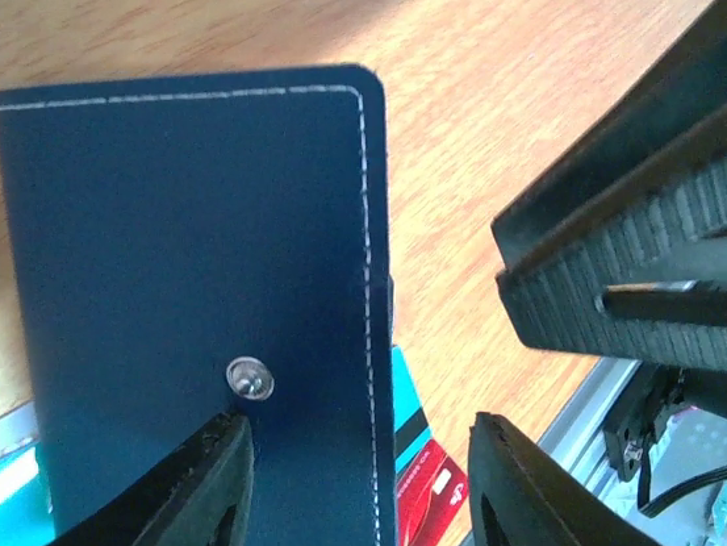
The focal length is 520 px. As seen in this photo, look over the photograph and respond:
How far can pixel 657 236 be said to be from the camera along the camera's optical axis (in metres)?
0.072

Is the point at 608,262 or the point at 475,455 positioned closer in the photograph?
the point at 608,262

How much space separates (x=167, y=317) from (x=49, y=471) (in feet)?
0.175

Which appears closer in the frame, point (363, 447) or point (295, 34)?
point (363, 447)

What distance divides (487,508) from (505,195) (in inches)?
5.88

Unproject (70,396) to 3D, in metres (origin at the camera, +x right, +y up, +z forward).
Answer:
(-0.061, -0.026, 0.107)

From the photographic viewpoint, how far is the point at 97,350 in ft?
0.333

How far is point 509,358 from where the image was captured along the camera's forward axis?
0.813 feet

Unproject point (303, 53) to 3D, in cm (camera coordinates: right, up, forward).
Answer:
(-1.7, 6.1, 14.1)

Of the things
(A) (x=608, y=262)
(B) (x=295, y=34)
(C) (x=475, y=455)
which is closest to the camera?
(A) (x=608, y=262)

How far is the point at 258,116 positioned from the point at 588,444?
12.81 inches

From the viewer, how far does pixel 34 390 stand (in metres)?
0.109

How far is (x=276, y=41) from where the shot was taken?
0.443 feet

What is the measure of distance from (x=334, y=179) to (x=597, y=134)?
0.049 m

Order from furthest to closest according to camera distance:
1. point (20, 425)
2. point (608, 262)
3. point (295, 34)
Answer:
point (295, 34) → point (20, 425) → point (608, 262)

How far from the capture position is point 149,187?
90mm

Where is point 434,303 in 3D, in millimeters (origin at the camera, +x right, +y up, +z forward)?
(28, -12, 202)

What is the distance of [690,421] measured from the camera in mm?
461

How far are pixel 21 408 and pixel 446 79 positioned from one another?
15.8 cm

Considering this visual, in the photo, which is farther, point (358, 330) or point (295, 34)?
point (295, 34)

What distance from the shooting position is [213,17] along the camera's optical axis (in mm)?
123

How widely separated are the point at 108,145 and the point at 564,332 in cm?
8.5

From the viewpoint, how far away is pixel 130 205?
3.59 inches
